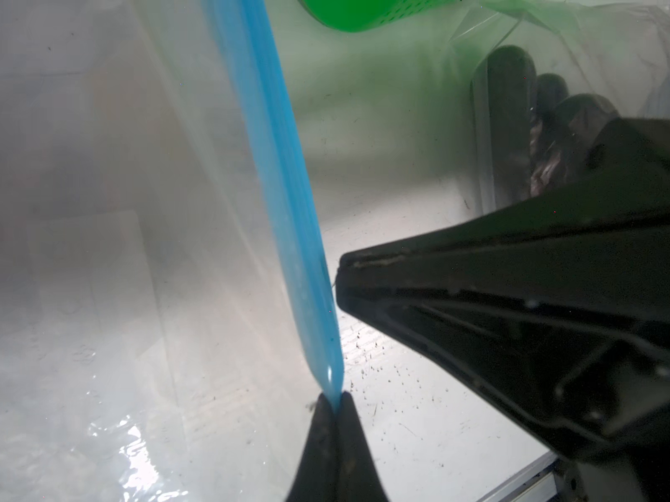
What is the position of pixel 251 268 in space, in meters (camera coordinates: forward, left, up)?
(0.175, 0.052, -0.010)

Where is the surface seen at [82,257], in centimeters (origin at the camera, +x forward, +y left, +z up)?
(14.9, 13.4, -0.3)

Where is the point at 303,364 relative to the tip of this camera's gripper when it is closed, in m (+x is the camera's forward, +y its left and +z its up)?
(0.094, 0.020, -0.022)

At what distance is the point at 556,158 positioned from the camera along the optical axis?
0.550 feet

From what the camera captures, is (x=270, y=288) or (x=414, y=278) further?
(x=270, y=288)

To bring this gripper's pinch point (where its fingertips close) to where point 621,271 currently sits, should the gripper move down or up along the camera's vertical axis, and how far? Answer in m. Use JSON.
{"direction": "up", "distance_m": 0.045}

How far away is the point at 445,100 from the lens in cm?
21.0

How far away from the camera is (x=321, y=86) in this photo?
182mm

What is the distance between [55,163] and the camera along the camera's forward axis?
0.469 feet

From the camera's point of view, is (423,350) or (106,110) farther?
(106,110)

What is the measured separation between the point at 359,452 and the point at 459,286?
0.147 ft

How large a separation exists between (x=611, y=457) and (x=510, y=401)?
0.075ft

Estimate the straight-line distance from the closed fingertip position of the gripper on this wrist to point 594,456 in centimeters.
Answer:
7.1

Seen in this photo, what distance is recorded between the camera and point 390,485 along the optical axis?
0.710 feet

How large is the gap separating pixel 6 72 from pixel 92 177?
57 millimetres

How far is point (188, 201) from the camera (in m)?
0.162

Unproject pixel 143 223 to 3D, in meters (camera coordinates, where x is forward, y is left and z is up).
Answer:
(0.156, 0.107, 0.015)

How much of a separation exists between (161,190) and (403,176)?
15.5cm

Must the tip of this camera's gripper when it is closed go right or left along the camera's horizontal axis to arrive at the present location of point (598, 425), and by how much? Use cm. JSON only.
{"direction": "right", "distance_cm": 6.4}

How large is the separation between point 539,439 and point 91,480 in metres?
0.218

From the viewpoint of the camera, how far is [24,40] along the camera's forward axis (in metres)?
0.136

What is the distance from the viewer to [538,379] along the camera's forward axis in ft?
0.265

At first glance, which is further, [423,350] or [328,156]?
[328,156]

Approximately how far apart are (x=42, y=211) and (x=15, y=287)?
0.038 m

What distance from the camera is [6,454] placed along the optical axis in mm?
145
